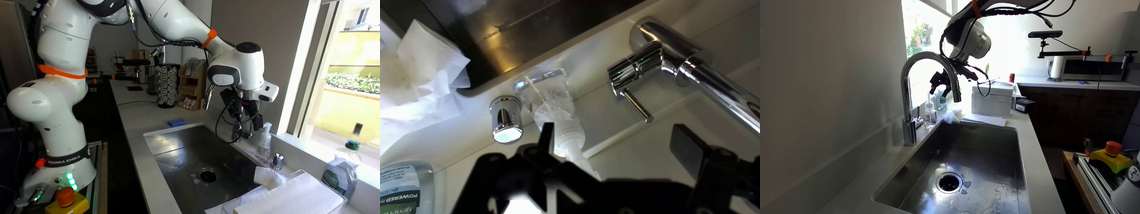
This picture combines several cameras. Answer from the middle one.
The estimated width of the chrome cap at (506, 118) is 4 centimeters.
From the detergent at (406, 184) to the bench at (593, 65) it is 32 centimeters.
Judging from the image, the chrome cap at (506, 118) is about 7 centimeters long.
